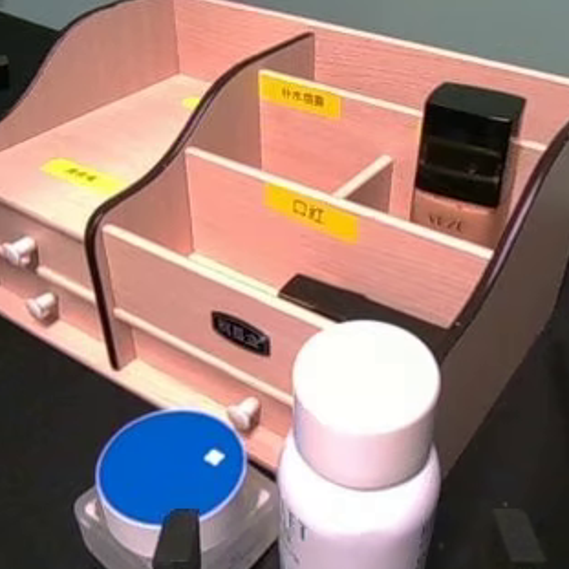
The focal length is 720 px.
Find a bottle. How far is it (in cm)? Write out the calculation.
Pixel: (359, 463)
Opposite edges: (280, 500), (436, 500)
Size in pixels = 436 − 280 = 156 px
Physical size ≈ 3.9 cm
Distance from the camera = focal length × physical size ÷ size in pixels = 720 × 3.9 ÷ 156 = 18.0 cm
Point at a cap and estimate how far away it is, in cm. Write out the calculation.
Pixel: (363, 375)
Opposite edges: (366, 321), (366, 487)
Size in pixels = 487 − 321 = 166 px
Physical size ≈ 4.0 cm
Distance from the camera = focal length × physical size ÷ size in pixels = 720 × 4.0 ÷ 166 = 17.3 cm
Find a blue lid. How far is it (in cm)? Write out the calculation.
Pixel: (172, 460)
Opposite edges: (97, 478), (244, 453)
Size in pixels = √((244 − 97)² + (478 − 453)²) = 149 px
Physical size ≈ 5.2 cm
Distance from the camera = focal length × physical size ÷ size in pixels = 720 × 5.2 ÷ 149 = 25.1 cm
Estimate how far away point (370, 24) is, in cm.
56.2
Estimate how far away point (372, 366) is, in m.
0.172
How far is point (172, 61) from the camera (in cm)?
46.9
